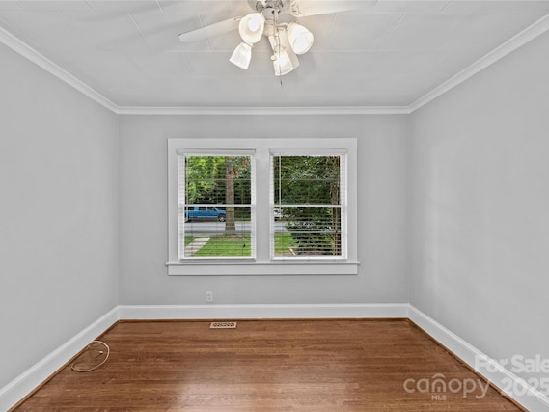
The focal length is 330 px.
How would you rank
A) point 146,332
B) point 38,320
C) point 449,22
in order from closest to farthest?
1. point 449,22
2. point 38,320
3. point 146,332

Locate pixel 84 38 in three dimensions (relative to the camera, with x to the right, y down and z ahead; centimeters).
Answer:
(-129, -114, 220)

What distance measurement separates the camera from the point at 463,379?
2635 mm

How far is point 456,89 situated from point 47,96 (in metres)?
3.48

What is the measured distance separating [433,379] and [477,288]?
2.66 feet

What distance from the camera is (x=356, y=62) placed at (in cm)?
264

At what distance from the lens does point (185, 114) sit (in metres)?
3.83

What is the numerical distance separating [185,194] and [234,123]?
1.02 meters

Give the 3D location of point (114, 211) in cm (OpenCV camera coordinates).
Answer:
(-184, 7, 373)

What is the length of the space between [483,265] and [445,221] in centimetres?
62

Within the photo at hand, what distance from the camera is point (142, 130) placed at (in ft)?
12.6

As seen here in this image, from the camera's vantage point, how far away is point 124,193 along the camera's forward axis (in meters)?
3.83

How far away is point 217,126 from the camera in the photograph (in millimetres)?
3861

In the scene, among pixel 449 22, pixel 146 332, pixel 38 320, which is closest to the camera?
pixel 449 22

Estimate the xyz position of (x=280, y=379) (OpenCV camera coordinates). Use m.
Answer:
(0.04, 1.36, 2.59)

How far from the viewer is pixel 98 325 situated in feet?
11.1

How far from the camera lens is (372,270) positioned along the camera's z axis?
12.9 ft

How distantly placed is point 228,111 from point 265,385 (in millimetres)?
2841

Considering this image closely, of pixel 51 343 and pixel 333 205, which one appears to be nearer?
pixel 51 343

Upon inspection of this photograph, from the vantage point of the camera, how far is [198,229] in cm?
391

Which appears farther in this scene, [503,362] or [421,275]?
[421,275]

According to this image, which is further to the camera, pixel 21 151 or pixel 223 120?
pixel 223 120

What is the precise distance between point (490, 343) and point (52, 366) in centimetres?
350
